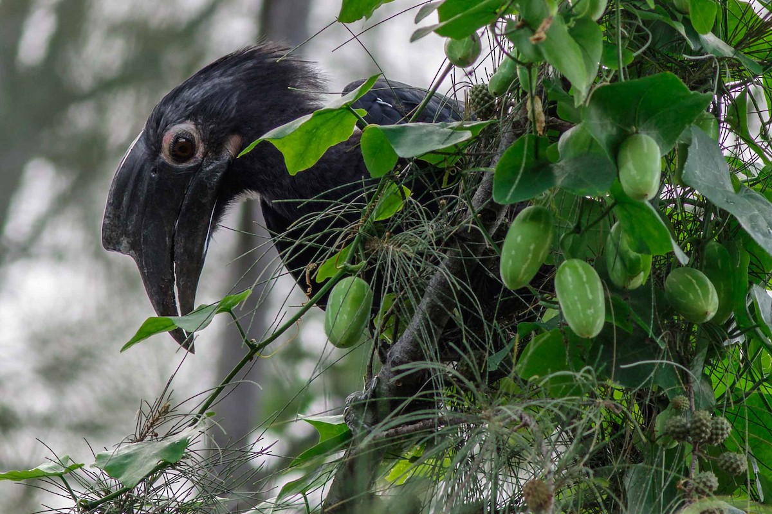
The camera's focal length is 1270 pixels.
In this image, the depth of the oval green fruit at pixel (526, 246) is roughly 70.9 cm.
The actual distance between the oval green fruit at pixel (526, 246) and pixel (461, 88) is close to 23.0 cm.
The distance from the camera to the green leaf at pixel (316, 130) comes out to 82.0 cm.
